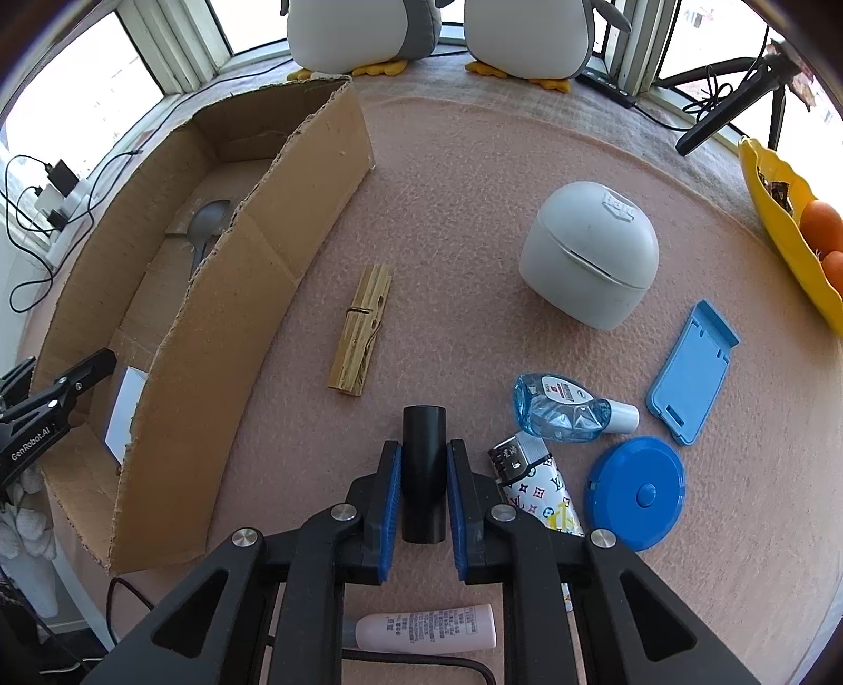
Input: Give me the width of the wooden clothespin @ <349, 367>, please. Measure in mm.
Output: Probably around 14 mm.
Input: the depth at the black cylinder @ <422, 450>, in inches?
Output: About 4.5 in from the camera.
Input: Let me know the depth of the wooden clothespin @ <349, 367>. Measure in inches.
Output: Looks like 5.1 in.
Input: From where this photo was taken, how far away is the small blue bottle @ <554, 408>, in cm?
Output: The small blue bottle @ <554, 408> sits about 10.6 cm away.
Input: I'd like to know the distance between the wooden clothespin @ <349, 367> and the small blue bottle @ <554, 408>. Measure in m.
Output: About 0.080 m, straight-line.
